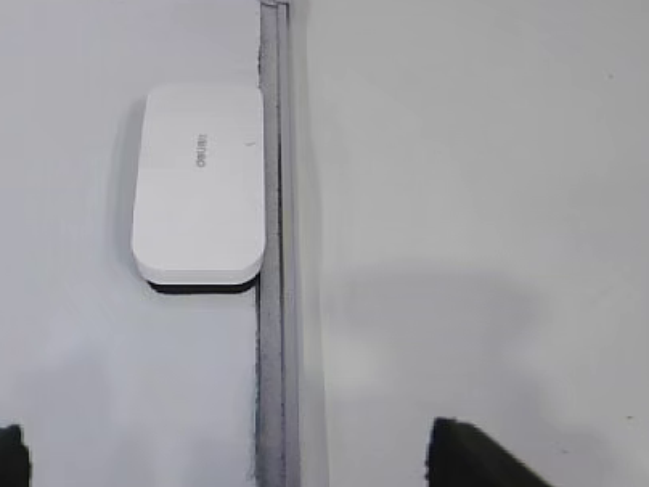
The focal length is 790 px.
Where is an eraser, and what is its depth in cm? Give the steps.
Position in the image: (198, 185)
Opposite edges: (135, 184), (264, 184)
Size in pixels = 264 - 135 = 129 px
True size ≈ 6.1 cm
Depth = focal length * true size / size in pixels = 790 * 6.1 / 129 = 37.4 cm
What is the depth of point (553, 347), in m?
0.36
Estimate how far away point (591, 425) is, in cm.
34.1
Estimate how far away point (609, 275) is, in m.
0.39
